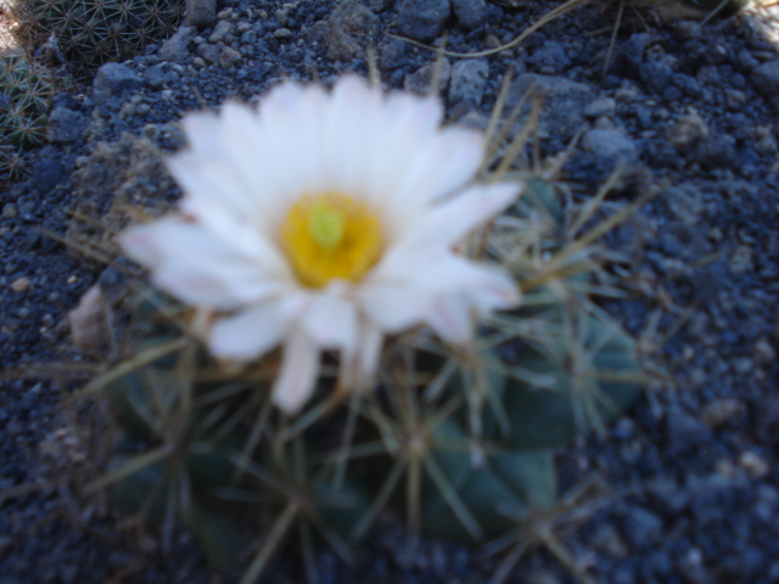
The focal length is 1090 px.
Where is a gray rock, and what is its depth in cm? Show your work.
Location: (554, 101)
Edge pixels: (511, 83), (583, 116)
Span in the image = sqrt((583 - 511)**2 + (116 - 83)**2) = 79 px
Physical span ~ 1.5 cm
Distance = focal length * physical span / span in the image = 1090 * 1.5 / 79 = 20.7 cm
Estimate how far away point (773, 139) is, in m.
0.190
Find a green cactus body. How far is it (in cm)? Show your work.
Location: (379, 434)
Edge pixels: (97, 482), (638, 365)
Span in the image = sqrt((638 - 97)**2 + (482 - 365)**2) = 554 px
Physical span ~ 6.8 cm
Distance = focal length * physical span / span in the image = 1090 * 6.8 / 554 = 13.4 cm
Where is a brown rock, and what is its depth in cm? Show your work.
Location: (89, 320)
Edge pixels: (87, 349), (93, 286)
Span in the image = sqrt((93 - 87)**2 + (349 - 286)**2) = 63 px
Physical span ~ 1.0 cm
Distance = focal length * physical span / span in the image = 1090 * 1.0 / 63 = 17.3 cm
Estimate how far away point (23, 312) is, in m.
0.201
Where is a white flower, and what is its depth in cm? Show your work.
Location: (324, 230)
Edge pixels: (123, 241), (517, 194)
Span in the image = sqrt((517 - 123)**2 + (241 - 194)**2) = 397 px
Physical span ~ 4.6 cm
Distance = focal length * physical span / span in the image = 1090 * 4.6 / 397 = 12.6 cm
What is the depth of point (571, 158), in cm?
18.7
